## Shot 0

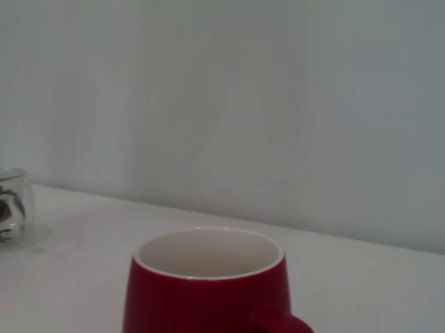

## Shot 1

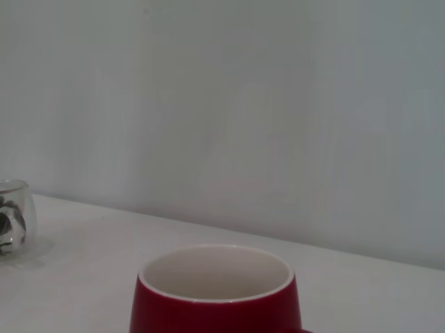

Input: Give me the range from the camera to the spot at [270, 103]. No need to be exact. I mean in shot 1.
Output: 52 cm
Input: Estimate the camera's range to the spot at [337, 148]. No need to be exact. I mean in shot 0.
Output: 51 cm
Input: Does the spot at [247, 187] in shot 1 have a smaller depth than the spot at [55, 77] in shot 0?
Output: Yes
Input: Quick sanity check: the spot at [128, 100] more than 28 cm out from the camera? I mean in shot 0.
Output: Yes
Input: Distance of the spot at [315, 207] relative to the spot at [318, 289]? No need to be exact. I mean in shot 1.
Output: 12 cm
